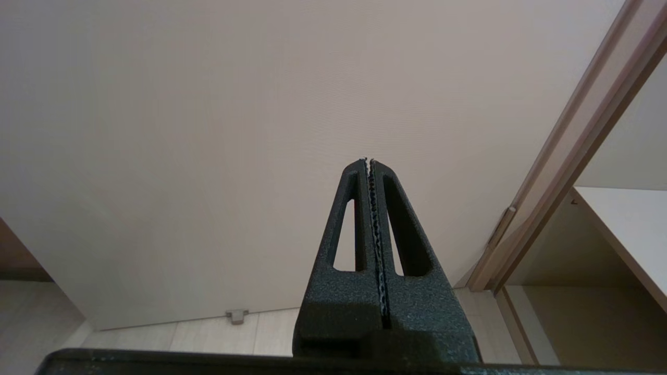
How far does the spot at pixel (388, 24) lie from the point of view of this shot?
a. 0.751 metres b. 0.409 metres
b. 0.409 metres

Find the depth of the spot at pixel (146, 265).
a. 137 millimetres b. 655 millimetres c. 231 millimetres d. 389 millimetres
b. 655 millimetres

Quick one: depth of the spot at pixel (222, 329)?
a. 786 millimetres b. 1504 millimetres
a. 786 millimetres

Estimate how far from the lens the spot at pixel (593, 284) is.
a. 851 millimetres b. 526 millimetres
a. 851 millimetres

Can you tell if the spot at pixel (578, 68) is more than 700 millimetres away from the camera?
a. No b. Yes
a. No

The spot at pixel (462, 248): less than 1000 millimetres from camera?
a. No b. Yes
b. Yes

